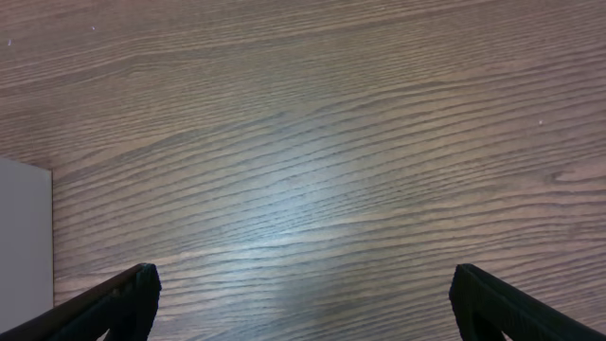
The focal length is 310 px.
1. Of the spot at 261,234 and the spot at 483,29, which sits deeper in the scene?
The spot at 483,29.
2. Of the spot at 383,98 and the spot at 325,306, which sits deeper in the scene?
The spot at 383,98.
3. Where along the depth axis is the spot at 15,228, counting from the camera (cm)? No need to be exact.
Around 25 cm.
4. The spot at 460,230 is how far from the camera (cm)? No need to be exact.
Around 28 cm.
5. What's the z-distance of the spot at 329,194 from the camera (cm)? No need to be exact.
Around 29 cm.
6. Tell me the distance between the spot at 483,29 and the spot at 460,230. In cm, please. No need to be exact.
Around 22 cm.
